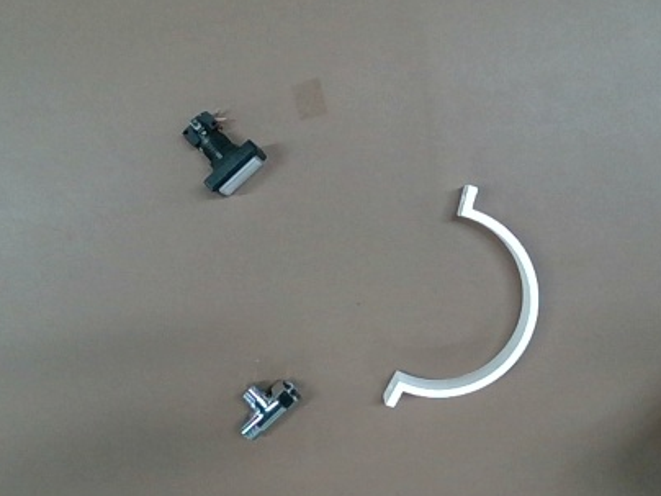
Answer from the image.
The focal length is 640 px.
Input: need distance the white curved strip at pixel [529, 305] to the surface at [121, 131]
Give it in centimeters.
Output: 37.0 centimeters
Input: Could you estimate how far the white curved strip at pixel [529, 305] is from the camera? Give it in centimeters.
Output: 52.2 centimeters
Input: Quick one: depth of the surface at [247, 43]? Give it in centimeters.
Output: 53.0 centimeters
